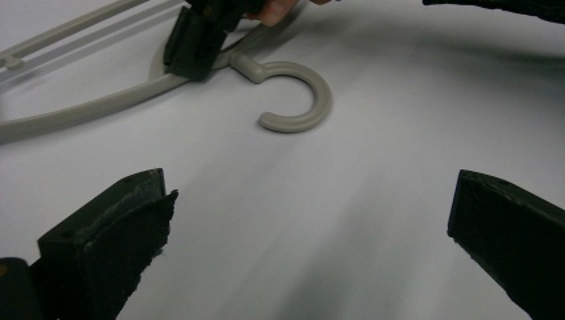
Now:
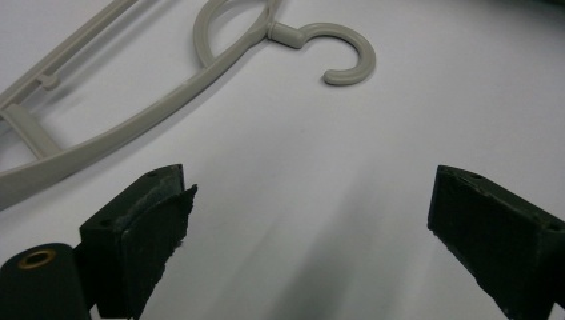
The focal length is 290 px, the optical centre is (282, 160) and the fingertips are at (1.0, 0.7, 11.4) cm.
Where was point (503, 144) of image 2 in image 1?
[502, 158]
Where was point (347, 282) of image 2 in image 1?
[350, 288]
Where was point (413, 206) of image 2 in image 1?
[421, 212]
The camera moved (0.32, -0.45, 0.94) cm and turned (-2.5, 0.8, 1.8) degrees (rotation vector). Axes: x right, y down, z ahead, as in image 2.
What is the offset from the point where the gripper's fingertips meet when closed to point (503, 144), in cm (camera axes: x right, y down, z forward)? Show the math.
Same point in image 1: (502, 158)
Lens distortion: small
With the camera's turn undone = (502, 158) rotated by (2.5, -0.8, -1.8) degrees = (496, 139)
Parallax in x = 496 - 503 = -7 px, too small to triangulate
Depth by eye: about 18.7 cm
Right of the camera: about 14.4 cm
Down from the camera: about -1.0 cm
From the fingertips = (right, down, depth) - fingertips = (14.4, -1.0, 18.7) - (1.0, 0.7, 11.4) = (13.4, -1.7, 7.3) cm
Between the fingers? no
